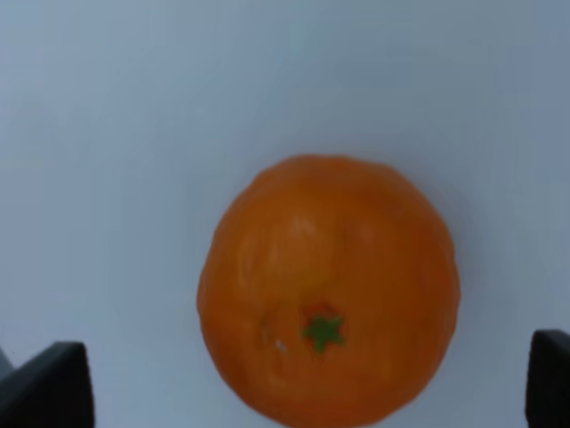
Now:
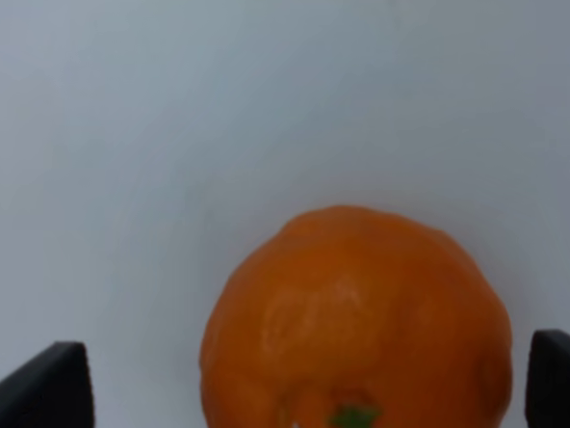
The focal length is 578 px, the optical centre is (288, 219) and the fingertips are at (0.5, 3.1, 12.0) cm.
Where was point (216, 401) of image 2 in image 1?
[212, 333]
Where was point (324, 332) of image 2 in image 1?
[286, 260]
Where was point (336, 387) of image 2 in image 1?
[304, 304]
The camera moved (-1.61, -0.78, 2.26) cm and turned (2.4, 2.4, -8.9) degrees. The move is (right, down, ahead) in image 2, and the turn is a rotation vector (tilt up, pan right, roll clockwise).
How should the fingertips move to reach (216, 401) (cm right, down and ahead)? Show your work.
Match in image 1: (212, 333)
Lens distortion: small
With the camera's turn undone = (212, 333) rotated by (-2.4, -2.4, 8.9) degrees = (168, 344)
Shift in y = 344 - 401 = -57 px
Pixels from centre = 344 - 219 = 125 px
Depth = (focal length * move down - pixels from centre * move ahead) / shift = (578 * (-0.78) - 125 * 2.26) / (-57) = (-450.84 - 282.5) / (-57) = -733.34 / (-57) = 12.9 cm
Right of the camera = (x - centre x) * depth / focal length = (216 - 288) * 12.9 / 578 = -1.6 cm
Down from the camera = (y - centre y) * depth / focal length = (401 - 219) * 12.9 / 578 = 4.1 cm
Offset = (right, down, depth) - fingertips = (-1.6, 4.1, 12.9) - (0.5, 3.1, 12.0) = (-2.1, 1.0, 0.9) cm
Would closing now pinch that exact spot? maybe
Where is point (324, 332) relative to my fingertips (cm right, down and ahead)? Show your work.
Match in image 1: (286, 260)
Lens distortion: small
With the camera's turn undone = (286, 260) rotated by (-2.4, -2.4, 8.9) degrees = (254, 282)
Shift in x = 254 - 324 = -70 px
Pixels from centre = 254 - 288 = -34 px
Depth = (focal length * move right - pixels from centre * move ahead) / shift = (578 * (-1.61) - (-34) * 2.26) / (-70) = (-930.58 - (-76.84)) / (-70) = -853.74 / (-70) = 12.2 cm
Right of the camera = (x - centre x) * depth / focal length = (324 - 288) * 12.2 / 578 = 0.8 cm
Down from the camera = (y - centre y) * depth / focal length = (332 - 219) * 12.2 / 578 = 2.4 cm
Offset = (right, down, depth) - fingertips = (0.8, 2.4, 12.2) - (0.5, 3.1, 12.0) = (0.3, -0.7, 0.2) cm
Would closing now pinch that exact spot? yes
